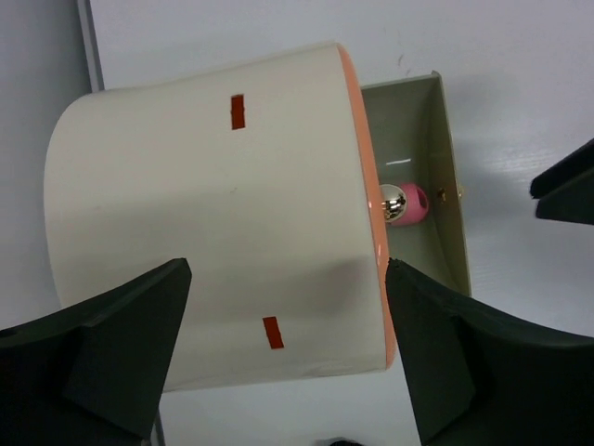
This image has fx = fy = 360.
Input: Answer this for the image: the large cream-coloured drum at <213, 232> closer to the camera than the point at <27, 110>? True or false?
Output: true
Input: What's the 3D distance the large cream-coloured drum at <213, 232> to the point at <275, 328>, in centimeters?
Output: Best guess: 5.8 cm.
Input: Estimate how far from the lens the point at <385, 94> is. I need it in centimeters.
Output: It's 32.5 cm away.
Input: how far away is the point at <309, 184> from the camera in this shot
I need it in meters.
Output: The depth is 0.171 m.
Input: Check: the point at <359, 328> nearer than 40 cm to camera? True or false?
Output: true
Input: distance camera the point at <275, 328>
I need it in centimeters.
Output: Looks like 18.7 cm.
